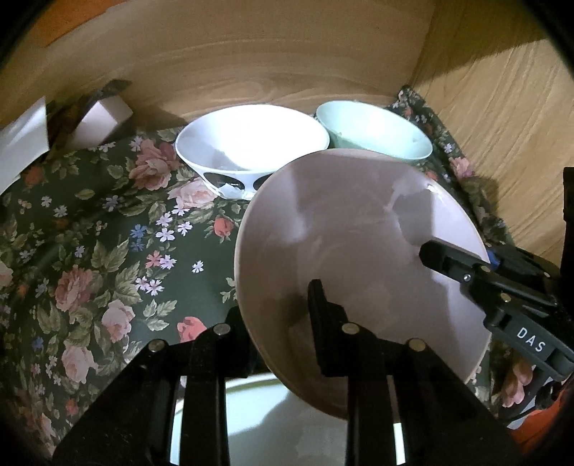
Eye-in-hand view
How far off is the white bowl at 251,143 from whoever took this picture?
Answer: 0.237 meters
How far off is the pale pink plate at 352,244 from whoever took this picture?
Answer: 0.147 meters
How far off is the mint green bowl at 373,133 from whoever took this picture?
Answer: 0.274 meters
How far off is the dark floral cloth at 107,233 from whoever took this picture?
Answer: 0.158 meters
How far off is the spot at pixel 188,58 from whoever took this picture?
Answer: 0.164 meters
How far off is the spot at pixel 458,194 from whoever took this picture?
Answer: 0.245 meters
